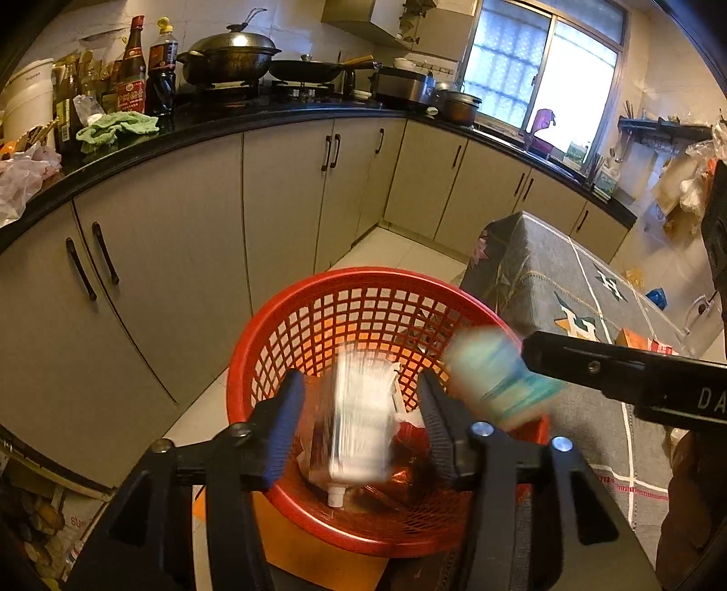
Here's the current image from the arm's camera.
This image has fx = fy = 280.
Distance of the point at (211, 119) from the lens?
40.5 centimetres or so.
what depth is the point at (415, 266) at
Roughly 154.1 centimetres from the viewpoint.
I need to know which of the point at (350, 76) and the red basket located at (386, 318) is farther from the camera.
It's the point at (350, 76).
